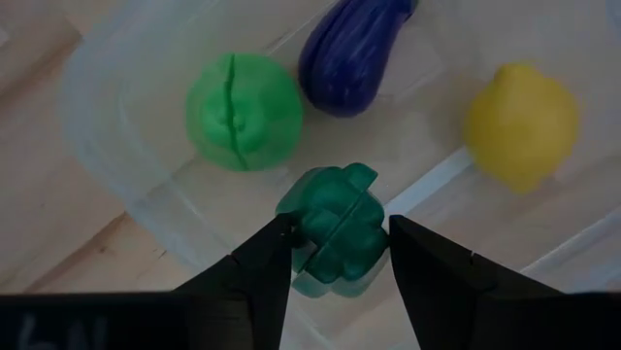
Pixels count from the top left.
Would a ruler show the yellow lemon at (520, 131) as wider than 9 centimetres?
No.
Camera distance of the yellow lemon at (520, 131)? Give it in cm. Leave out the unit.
12.7
